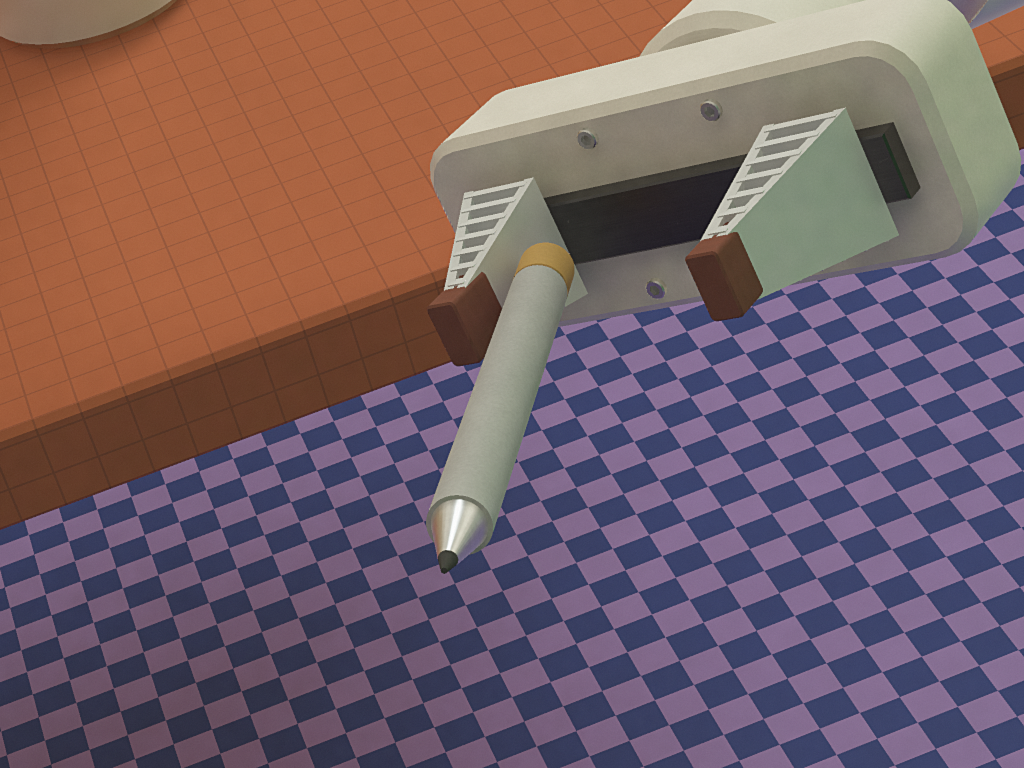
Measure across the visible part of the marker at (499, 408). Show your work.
Real size ≈ 1.2 cm
Edges: (470, 399), (528, 418)
Size in the image = √((528 − 470)² + (418 − 399)²) = 61 px
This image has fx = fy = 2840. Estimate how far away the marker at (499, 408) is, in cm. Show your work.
Distance from the camera = focal length × real size / size in the image = 2840 × 1.2 / 61 = 55.9 cm
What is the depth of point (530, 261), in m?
0.622
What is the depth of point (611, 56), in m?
0.866
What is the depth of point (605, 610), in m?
2.008
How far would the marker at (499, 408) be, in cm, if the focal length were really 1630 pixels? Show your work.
Distance from the camera = focal length × real size / size in the image = 1630 × 1.2 / 61 = 32.1 cm
